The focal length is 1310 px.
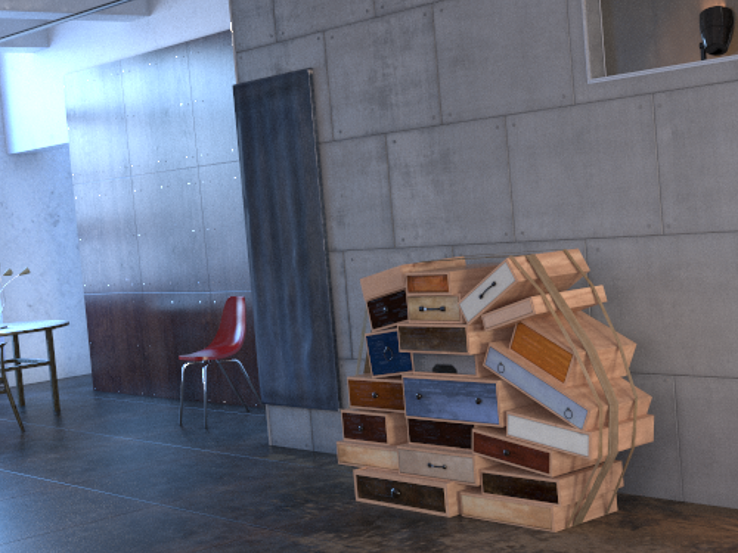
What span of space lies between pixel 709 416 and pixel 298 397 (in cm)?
326

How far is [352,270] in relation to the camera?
8265mm

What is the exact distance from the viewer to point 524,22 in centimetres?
694

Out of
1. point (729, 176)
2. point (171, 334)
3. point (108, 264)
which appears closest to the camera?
point (729, 176)

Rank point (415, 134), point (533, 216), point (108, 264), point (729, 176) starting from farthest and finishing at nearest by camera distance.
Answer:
point (108, 264), point (415, 134), point (533, 216), point (729, 176)

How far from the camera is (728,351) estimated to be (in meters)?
6.17

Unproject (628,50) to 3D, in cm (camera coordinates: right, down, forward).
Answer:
(131, -114, 657)

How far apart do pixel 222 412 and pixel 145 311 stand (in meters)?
1.79

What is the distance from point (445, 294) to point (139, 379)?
6.56m

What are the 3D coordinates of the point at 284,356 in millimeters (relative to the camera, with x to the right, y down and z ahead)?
(-571, 538, 8848)

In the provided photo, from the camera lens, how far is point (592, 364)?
603cm

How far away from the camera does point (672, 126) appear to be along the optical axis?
628cm

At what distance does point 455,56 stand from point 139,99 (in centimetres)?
527

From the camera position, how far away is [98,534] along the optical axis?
692cm

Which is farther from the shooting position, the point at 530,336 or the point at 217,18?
the point at 217,18

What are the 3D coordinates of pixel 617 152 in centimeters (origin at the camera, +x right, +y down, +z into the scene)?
(125, -62, 656)

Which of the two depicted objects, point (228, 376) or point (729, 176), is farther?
point (228, 376)

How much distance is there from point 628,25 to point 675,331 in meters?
1.56

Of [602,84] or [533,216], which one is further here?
[533,216]

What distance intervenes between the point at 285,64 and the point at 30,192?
6615 millimetres

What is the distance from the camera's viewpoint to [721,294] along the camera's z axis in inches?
243

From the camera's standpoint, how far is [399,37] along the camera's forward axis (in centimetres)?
771

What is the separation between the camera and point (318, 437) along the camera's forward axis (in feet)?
28.6
